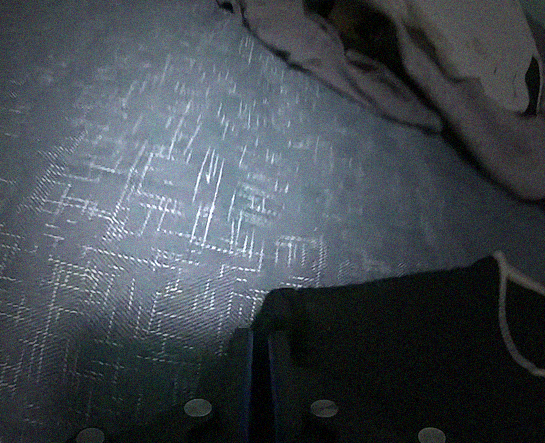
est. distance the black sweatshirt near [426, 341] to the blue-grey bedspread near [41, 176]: 18.6 centimeters
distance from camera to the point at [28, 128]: 13.5 centimeters
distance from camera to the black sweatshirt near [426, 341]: 14.2 centimeters
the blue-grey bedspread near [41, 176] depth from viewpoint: 12.5 centimeters
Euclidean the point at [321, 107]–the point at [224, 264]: 14.5 centimeters
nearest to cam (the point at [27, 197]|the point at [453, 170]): The point at [27, 197]
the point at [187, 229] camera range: 13.8 centimeters
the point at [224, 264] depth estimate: 13.6 centimeters
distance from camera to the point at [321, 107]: 23.1 centimeters
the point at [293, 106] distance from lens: 21.7 centimeters
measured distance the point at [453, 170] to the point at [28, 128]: 30.5 centimeters
